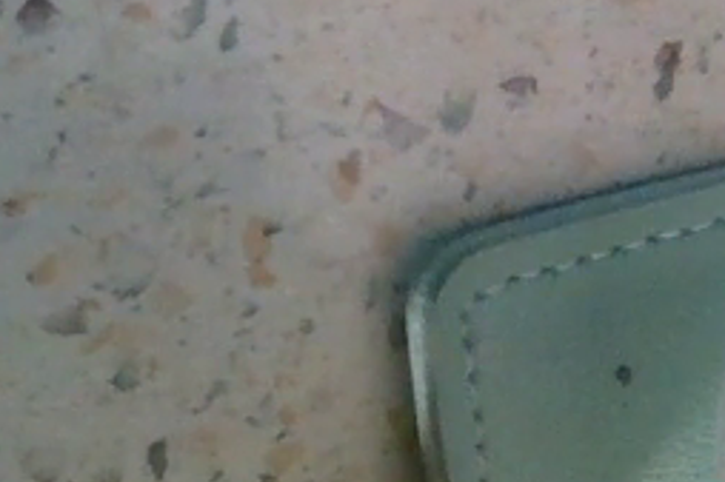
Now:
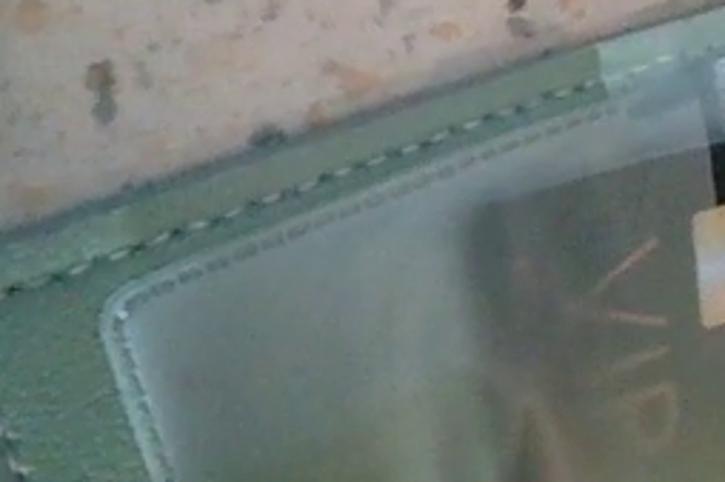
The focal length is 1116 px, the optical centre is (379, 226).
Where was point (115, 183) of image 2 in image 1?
[652, 156]
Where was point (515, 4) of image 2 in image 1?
out of view
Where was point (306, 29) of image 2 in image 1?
out of view
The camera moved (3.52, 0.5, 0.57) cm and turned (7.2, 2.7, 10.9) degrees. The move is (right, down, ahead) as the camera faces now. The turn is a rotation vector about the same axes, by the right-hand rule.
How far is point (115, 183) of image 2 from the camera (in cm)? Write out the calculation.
Same point in image 1: (652, 156)
Lens distortion: small
Corrected for the turn = (652, 156) rotated by (-7.2, -2.7, -10.9) degrees = (592, 251)
Shift in x = 592 - 115 = 477 px
Pixels from centre = 592 - 379 = 213 px
Depth = (focal length × move right - pixels from centre × move ahead) / shift = (1116 × 3.52 - 213 × 0.57) / 477 = (3928.32 - 121.41) / 477 = 3806.91 / 477 = 8.0 cm
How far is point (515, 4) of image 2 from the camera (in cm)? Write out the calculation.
Same point in image 1: out of view, so can't triangulate
Depth ≈ 9.3 cm
